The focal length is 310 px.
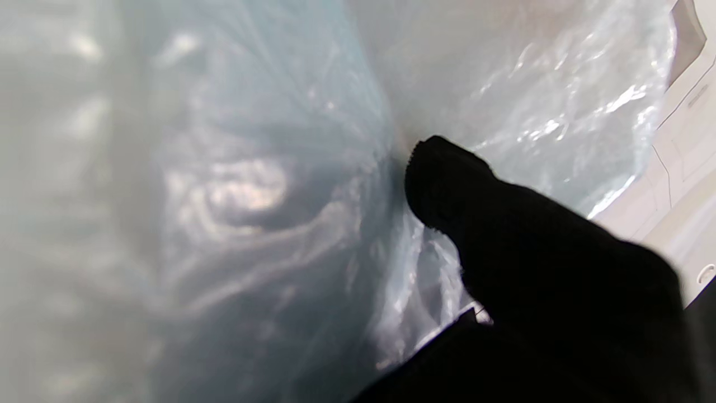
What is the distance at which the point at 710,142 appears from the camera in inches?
25.67

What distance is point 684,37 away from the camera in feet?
1.932

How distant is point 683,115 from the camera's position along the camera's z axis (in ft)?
2.021

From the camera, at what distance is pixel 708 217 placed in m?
0.694

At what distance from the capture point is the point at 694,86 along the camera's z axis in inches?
24.15

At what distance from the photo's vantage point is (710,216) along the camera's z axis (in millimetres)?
695

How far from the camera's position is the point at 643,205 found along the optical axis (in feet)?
2.061
